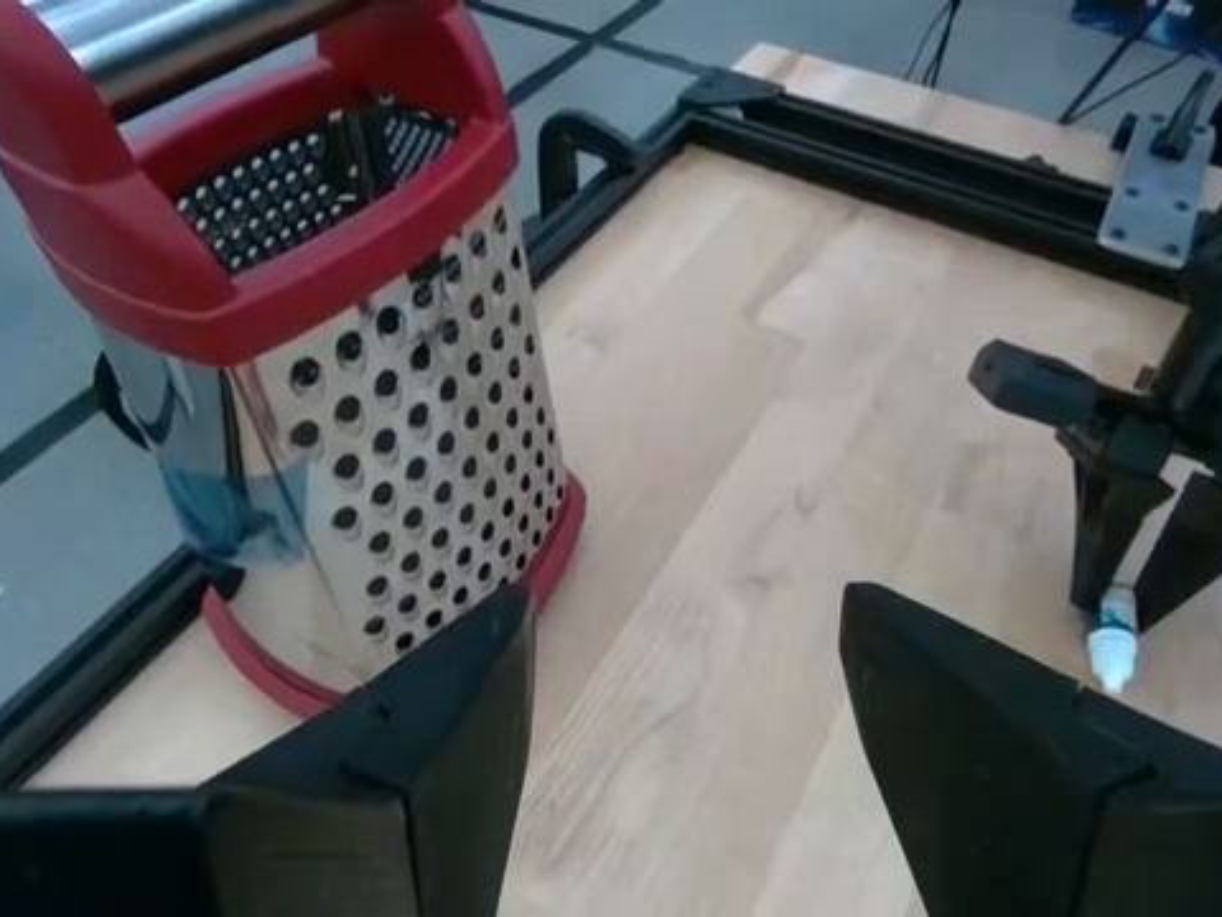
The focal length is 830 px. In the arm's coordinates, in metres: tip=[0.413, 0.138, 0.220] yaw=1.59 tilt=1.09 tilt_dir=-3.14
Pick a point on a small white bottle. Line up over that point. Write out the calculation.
Small white bottle: at (1116, 632)
Where the gripper would land: below the image
Offset right in the image ≈ 0.205 m
Offset up in the image ≈ 0.120 m
Image right, in the arm's axes = (cos(yaw), sin(yaw)) = (cos(1.59), sin(1.59)) = (-0.019, 1.000)
Image up, in the arm's axes = (-sin(yaw), cos(yaw)) = (-1.000, -0.019)
Move = offset right · image right + offset up · image up = 0.205 · (-0.019, 1.000) + 0.120 · (-1.000, -0.019) = (-0.124, 0.203) m
Target = tip + move = (0.413, 0.138) + (-0.124, 0.203) = (0.289, 0.341) m
Distance to move = √((-0.124)² + 0.203²) = 0.238 m
Lined up before moving (within 0.02 m)? 0.238 ≥ 0.02, so no
